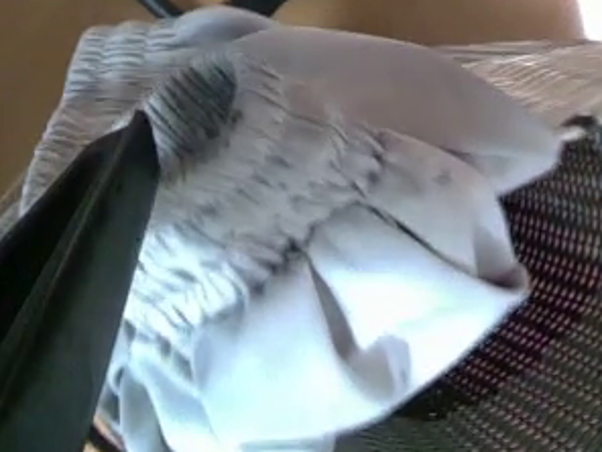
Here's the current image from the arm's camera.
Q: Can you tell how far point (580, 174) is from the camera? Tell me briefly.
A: About 0.639 meters.
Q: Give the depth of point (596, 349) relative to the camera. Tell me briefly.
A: Its depth is about 0.601 meters.
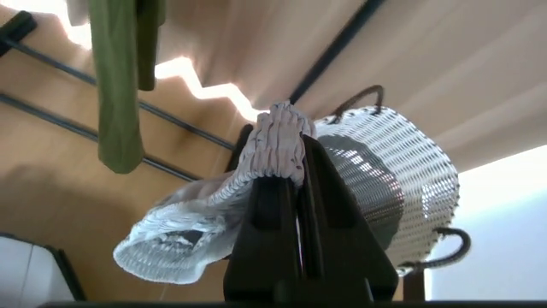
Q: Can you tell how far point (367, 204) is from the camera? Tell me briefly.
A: About 0.853 meters.
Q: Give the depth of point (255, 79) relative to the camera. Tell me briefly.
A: Its depth is about 0.967 meters.
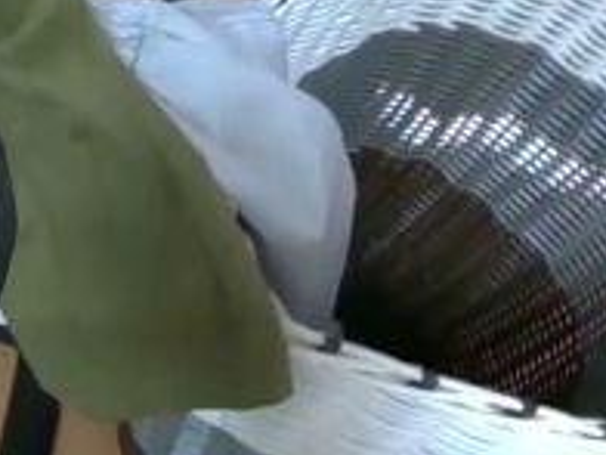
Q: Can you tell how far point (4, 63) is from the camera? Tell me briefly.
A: About 0.305 meters.
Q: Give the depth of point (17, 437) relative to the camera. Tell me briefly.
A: Its depth is about 0.720 meters.
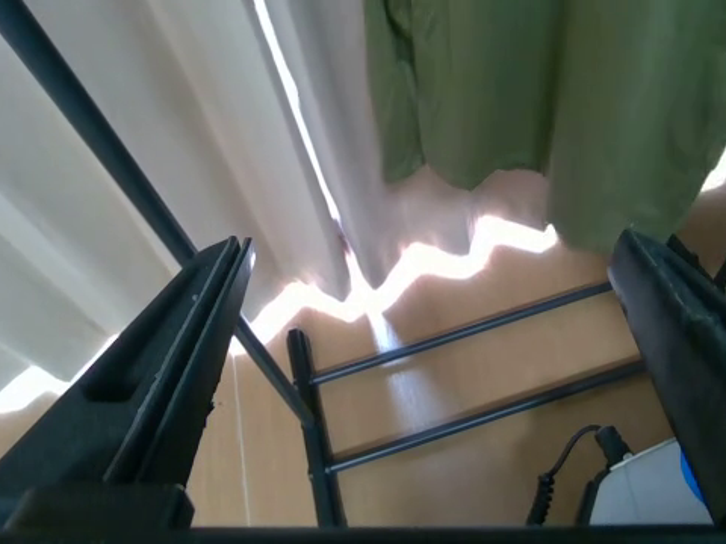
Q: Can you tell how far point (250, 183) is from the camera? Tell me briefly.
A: About 0.800 meters.
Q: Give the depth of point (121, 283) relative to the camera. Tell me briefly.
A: Its depth is about 0.857 meters.
